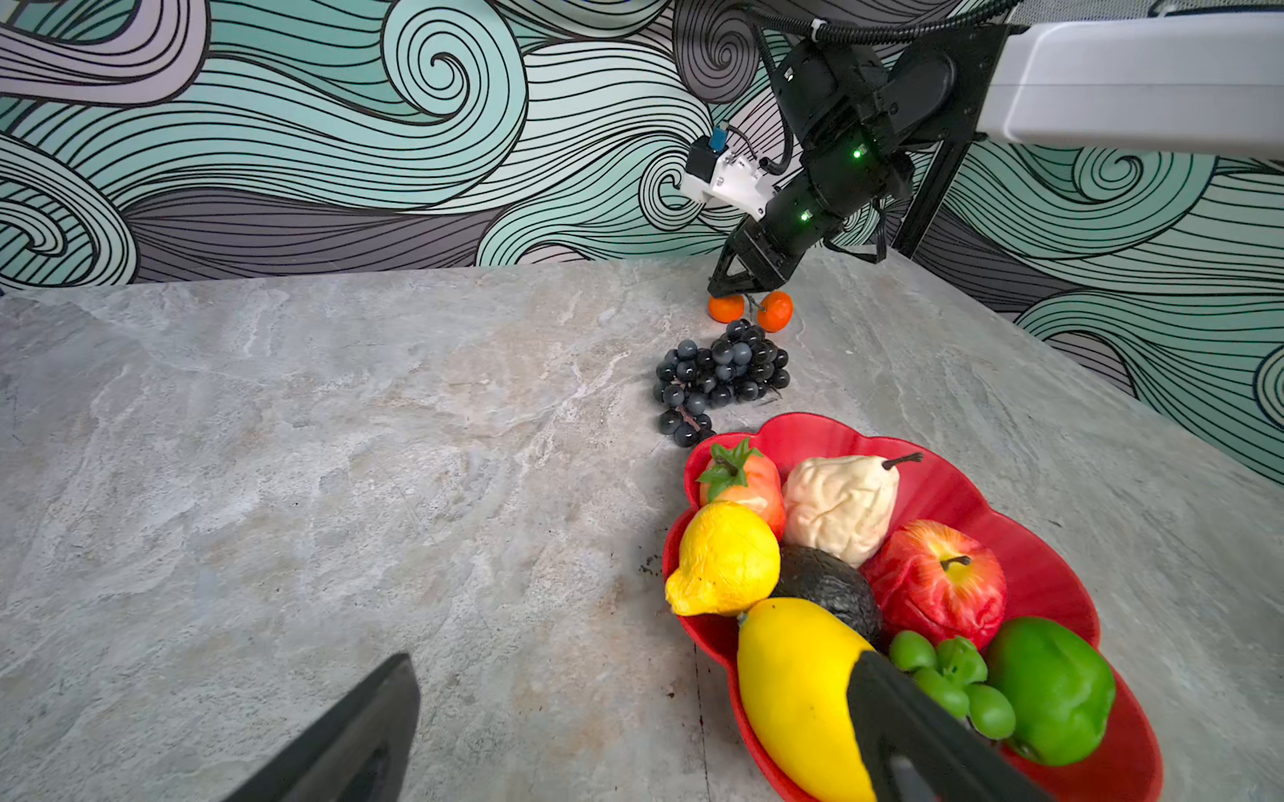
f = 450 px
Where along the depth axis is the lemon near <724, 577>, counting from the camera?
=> I'd estimate 8.6 inches.
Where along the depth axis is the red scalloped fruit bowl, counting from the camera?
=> I'd estimate 8.1 inches.
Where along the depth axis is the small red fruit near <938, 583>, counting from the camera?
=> I'd estimate 9.6 inches.
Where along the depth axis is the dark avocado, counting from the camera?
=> I'd estimate 9.7 inches.
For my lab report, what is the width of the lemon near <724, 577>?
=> About 2.0 inches across.
